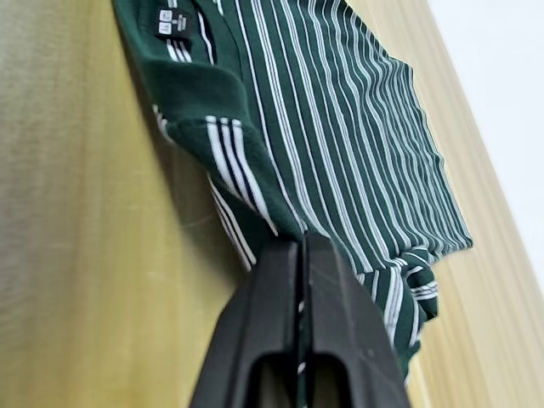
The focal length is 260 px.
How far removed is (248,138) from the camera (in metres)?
0.12

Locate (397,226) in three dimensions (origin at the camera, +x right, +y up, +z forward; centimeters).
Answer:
(12.0, -0.7, 25.8)

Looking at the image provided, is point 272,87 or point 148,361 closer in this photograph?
point 148,361

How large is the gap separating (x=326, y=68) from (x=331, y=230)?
16.2cm

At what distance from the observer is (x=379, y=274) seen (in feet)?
0.63

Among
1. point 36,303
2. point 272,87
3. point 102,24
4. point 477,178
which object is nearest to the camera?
point 36,303

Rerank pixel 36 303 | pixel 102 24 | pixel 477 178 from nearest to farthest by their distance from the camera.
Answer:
pixel 36 303, pixel 102 24, pixel 477 178

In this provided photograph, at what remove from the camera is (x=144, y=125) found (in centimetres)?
13.0

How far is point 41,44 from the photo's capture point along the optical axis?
0.11 m

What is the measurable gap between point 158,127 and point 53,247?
7.1 centimetres

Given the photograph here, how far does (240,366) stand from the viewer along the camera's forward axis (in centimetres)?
5.6

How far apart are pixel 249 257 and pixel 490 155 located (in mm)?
737

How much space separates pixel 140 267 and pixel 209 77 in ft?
0.30

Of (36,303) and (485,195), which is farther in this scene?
(485,195)

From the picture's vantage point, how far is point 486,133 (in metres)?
0.62

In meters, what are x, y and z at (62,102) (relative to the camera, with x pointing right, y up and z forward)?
(-0.093, 0.051, 0.111)

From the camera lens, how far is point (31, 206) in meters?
0.10

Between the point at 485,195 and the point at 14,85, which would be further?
the point at 485,195

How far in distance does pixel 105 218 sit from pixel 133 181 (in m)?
0.02

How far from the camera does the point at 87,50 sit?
12.2 cm

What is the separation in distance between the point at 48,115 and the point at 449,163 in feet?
1.67

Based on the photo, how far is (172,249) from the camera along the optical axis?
0.401ft

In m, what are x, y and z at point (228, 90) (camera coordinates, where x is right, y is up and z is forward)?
(-0.024, 0.063, 0.125)
